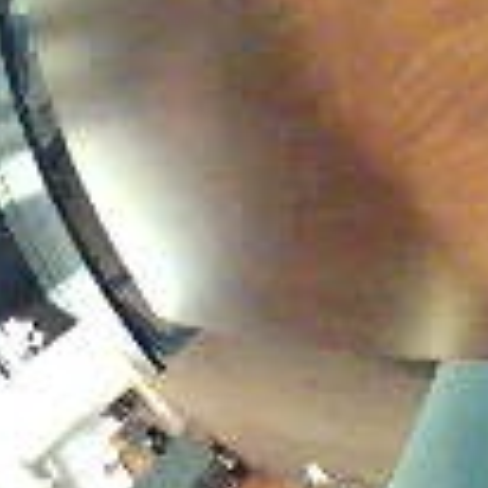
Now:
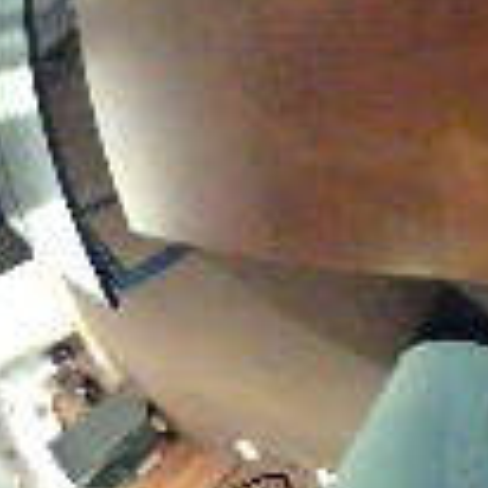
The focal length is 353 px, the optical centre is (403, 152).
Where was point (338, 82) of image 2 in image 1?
[267, 227]
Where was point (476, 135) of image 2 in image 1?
[368, 264]
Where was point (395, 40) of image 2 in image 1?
[294, 199]
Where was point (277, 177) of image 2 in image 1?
[249, 288]
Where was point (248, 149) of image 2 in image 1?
[224, 268]
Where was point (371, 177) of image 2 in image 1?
[310, 290]
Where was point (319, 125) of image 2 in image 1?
[265, 255]
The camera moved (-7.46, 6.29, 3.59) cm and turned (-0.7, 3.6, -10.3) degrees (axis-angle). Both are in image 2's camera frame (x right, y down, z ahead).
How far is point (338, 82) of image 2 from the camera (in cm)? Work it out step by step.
Same point in image 1: (267, 227)
Lens distortion: too large to triangulate
Depth by eye ≈ 17.4 cm
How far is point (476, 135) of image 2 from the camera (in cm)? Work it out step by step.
Same point in image 1: (368, 264)
Lens distortion: small
Corrected for the turn = (368, 264) rotated by (0.7, -3.6, 10.3) degrees = (326, 250)
Disparity in x = 326 - 476 = -150 px
Pixels from centre = 326 - 403 = -77 px
Depth = (focal length · move right - pixels from centre · move ahead) / disparity = (353 · (-7.46) - (-77) · 3.59) / (-150) = (-2633.38 - (-276.43)) / (-150) = -2356.95 / (-150) = 15.7 cm
